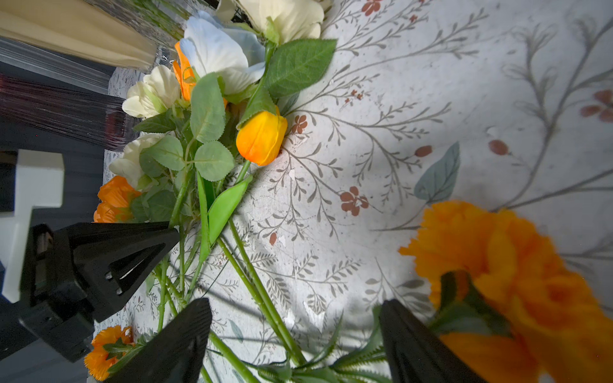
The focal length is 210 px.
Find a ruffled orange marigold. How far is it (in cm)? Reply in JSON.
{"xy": [96, 363], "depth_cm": 32.2}
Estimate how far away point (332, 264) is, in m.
0.153
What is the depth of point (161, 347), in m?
0.070
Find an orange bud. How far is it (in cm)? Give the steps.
Position in the image: (260, 136)
Opposite edges: (244, 157), (283, 117)
Span in pixels = sqrt((283 - 244)**2 + (157 - 117)**2) = 56 px
Actual span ~ 4.4 cm
Depth = focal length * actual span / span in pixels = 210 * 4.4 / 56 = 16.5 cm
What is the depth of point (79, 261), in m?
0.163
